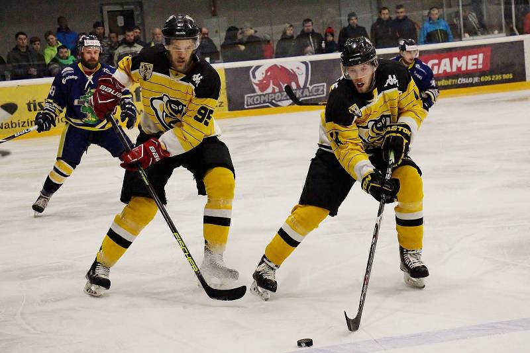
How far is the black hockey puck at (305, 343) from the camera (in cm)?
459.0
